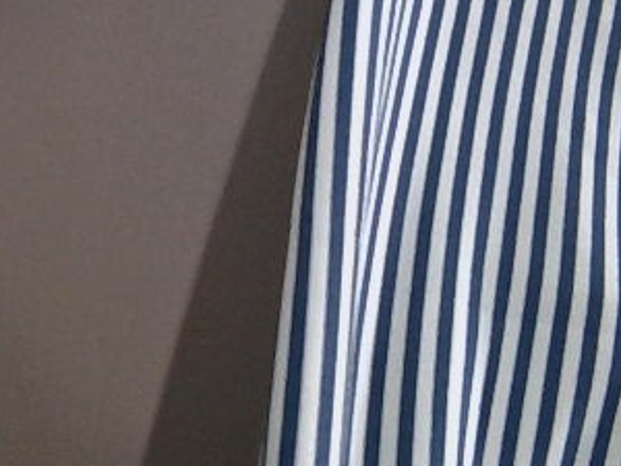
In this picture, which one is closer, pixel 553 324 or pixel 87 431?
pixel 87 431

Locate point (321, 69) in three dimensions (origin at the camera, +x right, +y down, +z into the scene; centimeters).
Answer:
(0.2, -3.7, 21.9)

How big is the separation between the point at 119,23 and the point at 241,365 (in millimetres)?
82

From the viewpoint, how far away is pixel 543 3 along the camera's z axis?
0.793 ft

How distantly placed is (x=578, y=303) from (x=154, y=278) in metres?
0.095

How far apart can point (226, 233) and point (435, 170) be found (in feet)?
0.163

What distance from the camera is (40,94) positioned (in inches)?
8.35

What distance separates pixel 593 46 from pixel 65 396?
0.151m

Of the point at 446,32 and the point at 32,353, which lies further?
the point at 446,32

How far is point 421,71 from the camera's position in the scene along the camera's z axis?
8.93 inches

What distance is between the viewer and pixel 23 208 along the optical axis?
0.205m

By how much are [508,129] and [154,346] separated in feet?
0.317

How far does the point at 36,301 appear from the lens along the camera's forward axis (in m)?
0.201

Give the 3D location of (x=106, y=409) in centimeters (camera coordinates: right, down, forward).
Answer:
(-4.3, 3.7, 19.8)

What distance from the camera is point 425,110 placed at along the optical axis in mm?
225

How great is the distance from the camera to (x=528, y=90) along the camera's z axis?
234mm

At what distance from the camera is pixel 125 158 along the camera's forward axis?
0.212 meters

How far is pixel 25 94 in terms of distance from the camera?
0.694 feet

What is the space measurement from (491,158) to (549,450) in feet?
0.220

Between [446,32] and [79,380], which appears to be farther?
[446,32]

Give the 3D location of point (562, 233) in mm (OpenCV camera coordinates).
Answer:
(57, 0, 225)
